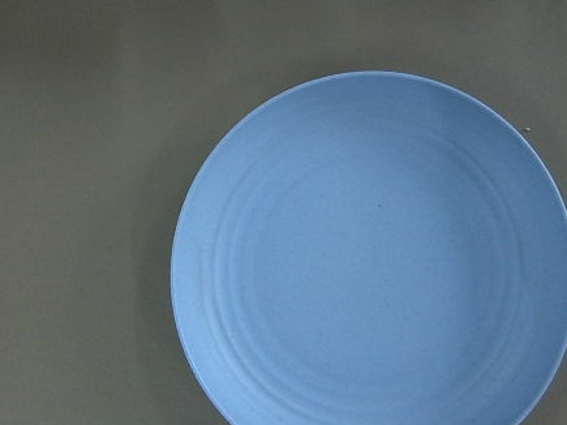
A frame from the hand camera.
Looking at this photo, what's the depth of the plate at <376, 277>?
0.363 m
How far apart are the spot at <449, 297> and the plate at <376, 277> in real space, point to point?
0.045 m
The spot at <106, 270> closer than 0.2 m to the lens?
nope
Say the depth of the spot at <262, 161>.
0.355 m
